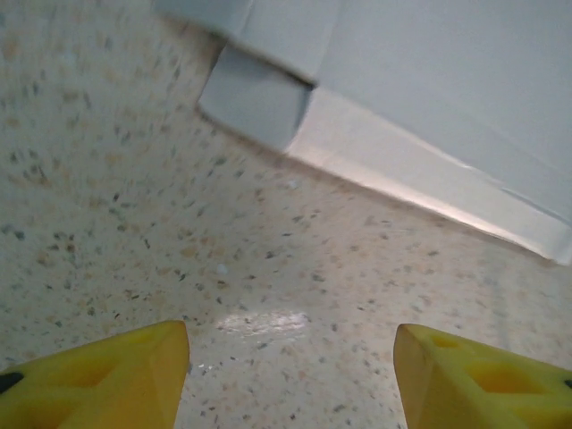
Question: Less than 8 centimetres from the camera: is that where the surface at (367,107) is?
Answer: no

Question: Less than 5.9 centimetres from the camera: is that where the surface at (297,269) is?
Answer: no

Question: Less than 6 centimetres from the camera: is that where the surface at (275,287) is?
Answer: no

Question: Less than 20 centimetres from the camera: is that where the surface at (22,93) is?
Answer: yes

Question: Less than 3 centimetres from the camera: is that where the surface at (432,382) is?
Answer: no

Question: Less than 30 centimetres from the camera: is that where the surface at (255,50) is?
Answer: yes

